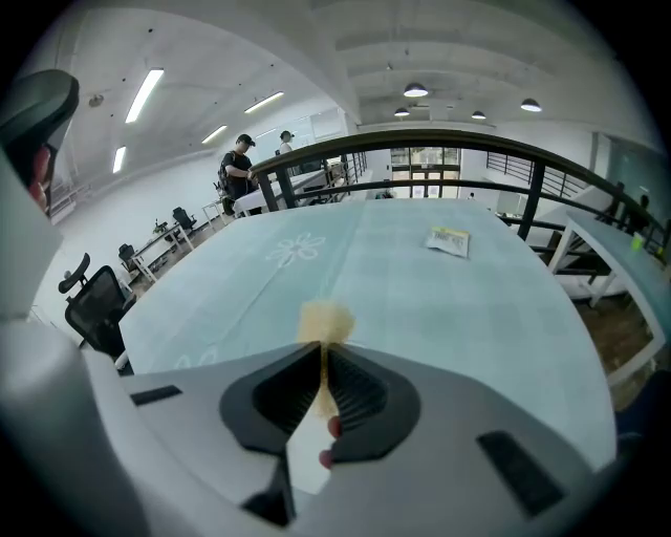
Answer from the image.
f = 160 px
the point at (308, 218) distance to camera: 54.7 cm.
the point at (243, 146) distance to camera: 169.3 cm.
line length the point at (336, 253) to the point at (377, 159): 632.3 cm.
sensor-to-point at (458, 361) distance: 12.6 cm.
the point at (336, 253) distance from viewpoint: 33.5 cm.
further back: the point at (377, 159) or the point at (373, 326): The point at (377, 159).
